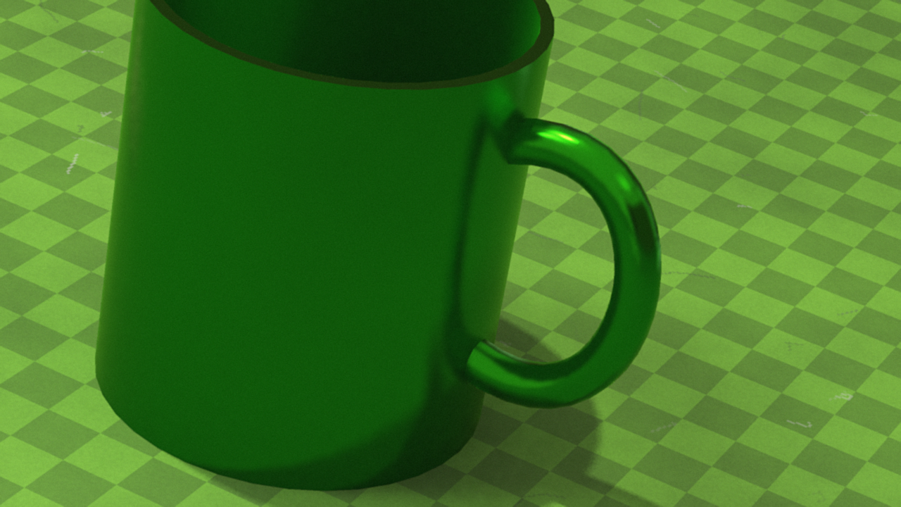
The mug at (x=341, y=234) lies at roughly 22 in from the camera.
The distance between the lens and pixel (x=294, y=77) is 22 in.
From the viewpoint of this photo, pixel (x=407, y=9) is 25 in away.
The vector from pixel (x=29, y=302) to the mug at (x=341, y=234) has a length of 4 in.
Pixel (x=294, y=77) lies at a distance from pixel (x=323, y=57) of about 4 in.
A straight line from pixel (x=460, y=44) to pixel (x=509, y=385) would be 3 in long.
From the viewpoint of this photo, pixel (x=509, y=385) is 24 in away.
